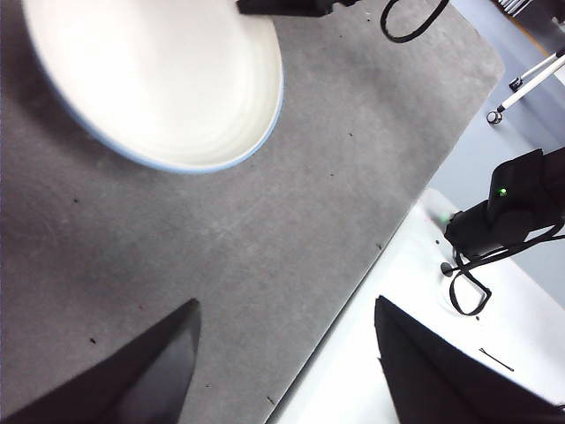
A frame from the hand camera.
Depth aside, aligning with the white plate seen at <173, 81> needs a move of 0.096 m left and 0.056 m up.
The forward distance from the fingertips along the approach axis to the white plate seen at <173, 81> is 0.243 m.
